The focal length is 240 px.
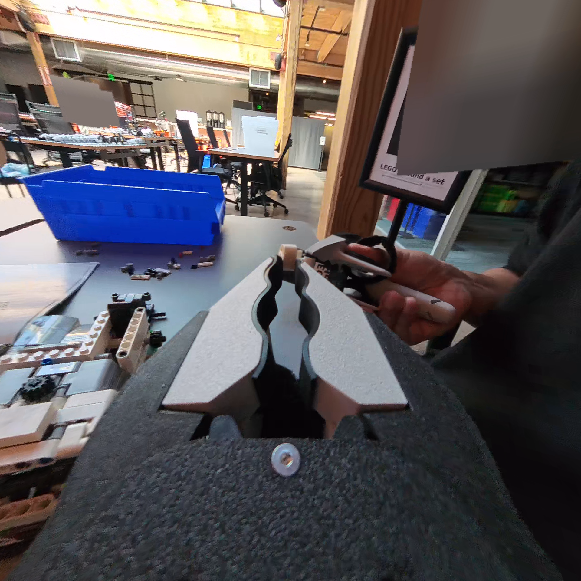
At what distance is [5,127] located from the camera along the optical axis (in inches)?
138.44

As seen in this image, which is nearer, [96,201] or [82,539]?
[82,539]

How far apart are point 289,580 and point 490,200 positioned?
576.4 centimetres

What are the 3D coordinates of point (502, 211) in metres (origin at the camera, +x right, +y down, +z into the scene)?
(3.761, -1.397, 4.319)

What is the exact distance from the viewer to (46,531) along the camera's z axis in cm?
4.4

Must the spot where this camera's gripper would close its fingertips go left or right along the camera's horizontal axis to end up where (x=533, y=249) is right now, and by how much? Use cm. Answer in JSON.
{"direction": "right", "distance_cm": 28.0}

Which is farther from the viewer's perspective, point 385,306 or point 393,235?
point 393,235

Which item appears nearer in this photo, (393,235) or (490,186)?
(393,235)

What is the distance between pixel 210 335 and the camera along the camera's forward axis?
0.279 ft

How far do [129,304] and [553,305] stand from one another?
34.0cm

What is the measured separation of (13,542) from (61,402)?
0.228 feet

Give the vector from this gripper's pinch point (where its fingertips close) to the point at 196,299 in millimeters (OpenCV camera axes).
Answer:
(-126, 27, 176)

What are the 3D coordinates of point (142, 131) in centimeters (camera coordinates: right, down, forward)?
(-221.1, -237.4, 364.5)

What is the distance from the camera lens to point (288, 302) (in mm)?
346

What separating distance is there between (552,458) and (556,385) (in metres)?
0.049

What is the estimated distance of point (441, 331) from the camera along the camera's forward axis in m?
0.226

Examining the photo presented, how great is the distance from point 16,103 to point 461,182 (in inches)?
232.04

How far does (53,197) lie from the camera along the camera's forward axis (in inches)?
15.32

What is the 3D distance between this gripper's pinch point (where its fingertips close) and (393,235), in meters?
0.621

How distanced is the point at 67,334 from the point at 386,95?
0.728m

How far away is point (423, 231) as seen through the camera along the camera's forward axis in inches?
126.59

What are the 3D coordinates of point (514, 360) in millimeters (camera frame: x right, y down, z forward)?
(194, 61, 211)

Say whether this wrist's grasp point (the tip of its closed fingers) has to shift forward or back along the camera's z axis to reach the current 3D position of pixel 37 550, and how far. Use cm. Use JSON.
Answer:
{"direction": "back", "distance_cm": 11.1}

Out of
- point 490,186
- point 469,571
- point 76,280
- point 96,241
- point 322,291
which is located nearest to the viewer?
point 469,571

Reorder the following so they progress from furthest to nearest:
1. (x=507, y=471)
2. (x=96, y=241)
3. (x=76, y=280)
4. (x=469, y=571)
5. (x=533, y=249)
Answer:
1. (x=96, y=241)
2. (x=76, y=280)
3. (x=533, y=249)
4. (x=507, y=471)
5. (x=469, y=571)

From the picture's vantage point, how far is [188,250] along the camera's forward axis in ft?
1.498

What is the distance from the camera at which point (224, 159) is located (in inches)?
123.65
